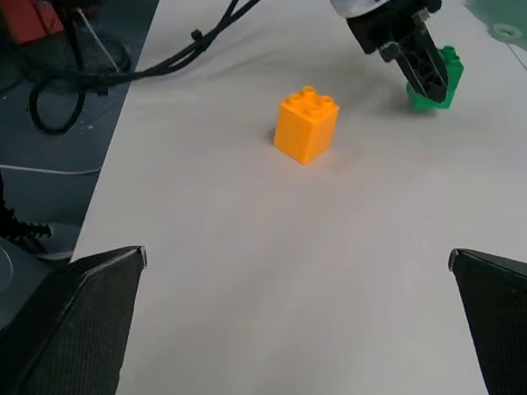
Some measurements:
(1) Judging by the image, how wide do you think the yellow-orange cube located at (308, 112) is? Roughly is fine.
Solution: ~4 centimeters.
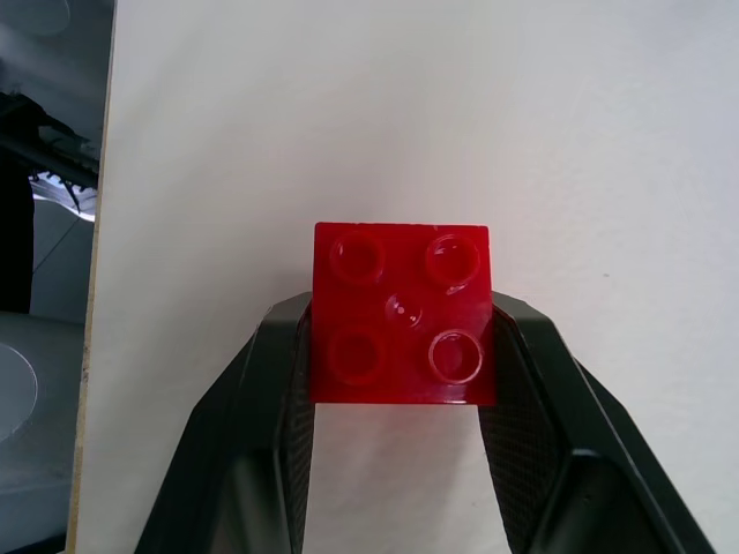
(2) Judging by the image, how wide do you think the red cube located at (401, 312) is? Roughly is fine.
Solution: ~3 centimeters.
